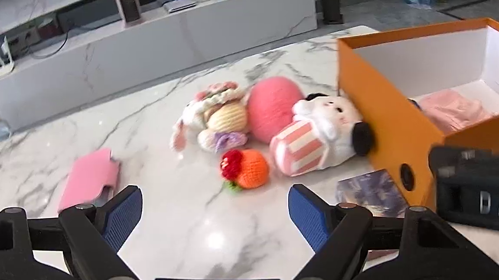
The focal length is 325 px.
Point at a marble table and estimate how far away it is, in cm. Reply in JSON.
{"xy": [198, 228], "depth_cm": 31.7}
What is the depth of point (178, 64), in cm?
162.5
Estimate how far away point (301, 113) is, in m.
0.339
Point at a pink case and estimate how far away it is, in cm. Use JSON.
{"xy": [90, 180], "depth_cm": 37.9}
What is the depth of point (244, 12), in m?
1.596
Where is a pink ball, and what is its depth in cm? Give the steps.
Location: (274, 109)
Edge pixels: (254, 138), (286, 77)
Size in pixels = √((286 − 254)² + (138 − 77)²) = 69 px
Actual size ≈ 8.4 cm
Depth = focal length × actual size ÷ size in pixels = 325 × 8.4 ÷ 69 = 39.6 cm
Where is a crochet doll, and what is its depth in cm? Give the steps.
Location: (216, 120)
Edge pixels: (209, 86), (209, 151)
Size in pixels = 151 − 86 = 65 px
Actual size ≈ 7.6 cm
Depth = focal length × actual size ÷ size in pixels = 325 × 7.6 ÷ 65 = 38.0 cm
